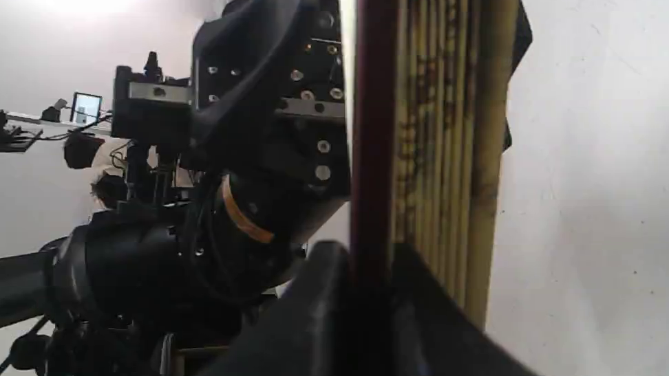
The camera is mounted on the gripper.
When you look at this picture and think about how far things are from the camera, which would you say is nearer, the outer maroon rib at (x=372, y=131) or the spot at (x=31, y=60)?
outer maroon rib at (x=372, y=131)
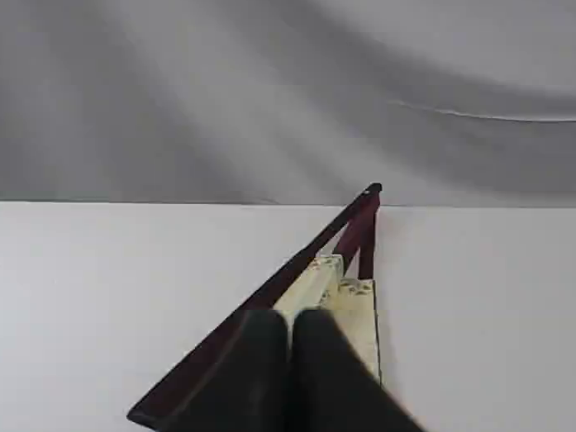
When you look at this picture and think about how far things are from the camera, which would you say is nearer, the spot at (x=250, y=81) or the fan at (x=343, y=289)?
fan at (x=343, y=289)
